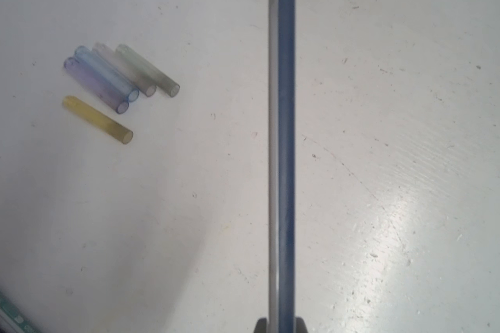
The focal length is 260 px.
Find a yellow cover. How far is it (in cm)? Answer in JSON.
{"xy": [97, 120], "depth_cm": 18.5}
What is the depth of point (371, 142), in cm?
20.2
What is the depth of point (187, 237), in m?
0.18
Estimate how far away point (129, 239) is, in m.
0.18
